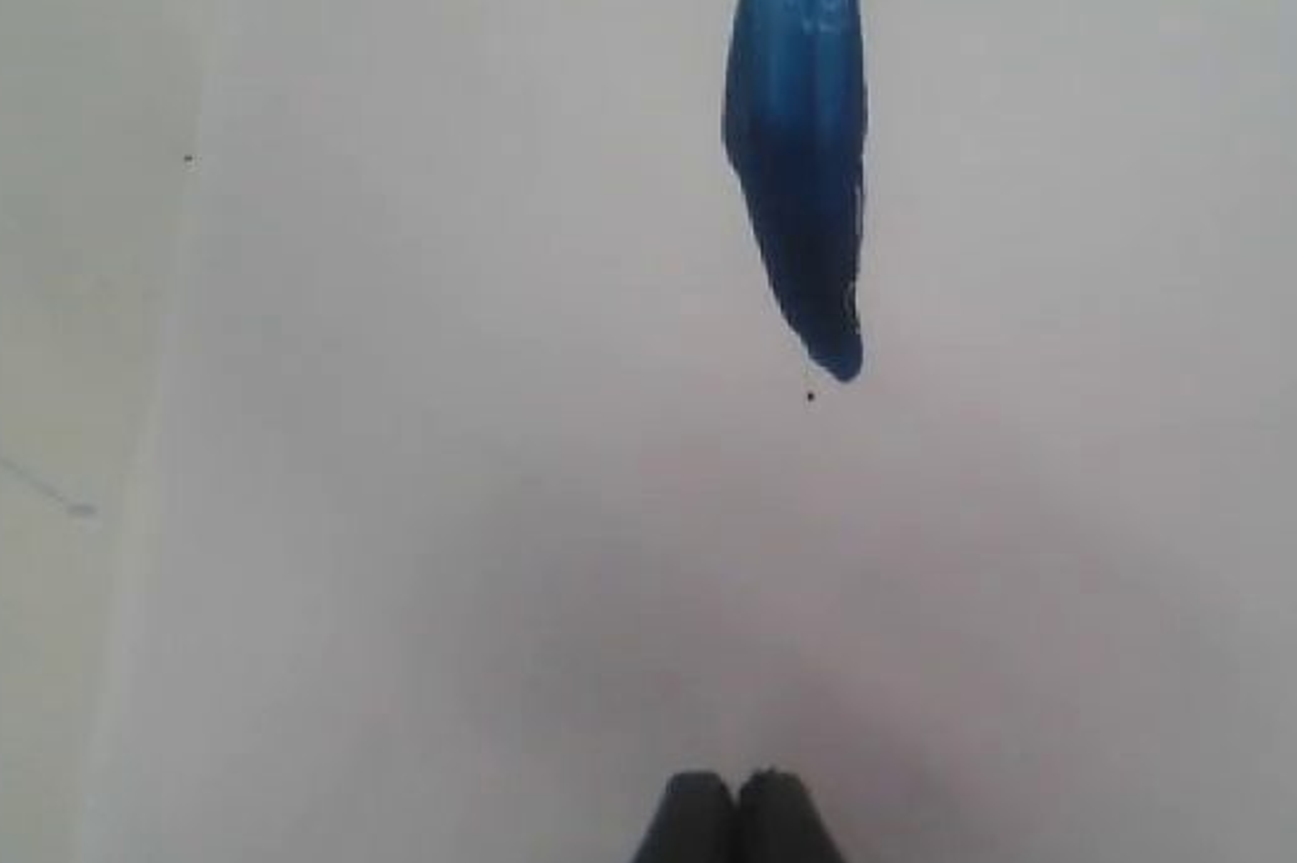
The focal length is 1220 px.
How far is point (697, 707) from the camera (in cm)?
13.6
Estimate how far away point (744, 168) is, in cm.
16.3
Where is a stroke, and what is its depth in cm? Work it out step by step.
Pixel: (801, 160)
Endpoints: (742, 188), (864, 188)
Apparent span = 864 − 742 = 122 px
Actual span ≈ 1.7 cm
Distance from the camera = focal length × actual span / apparent span = 1220 × 1.7 / 122 = 17.0 cm
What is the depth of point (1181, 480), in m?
0.158
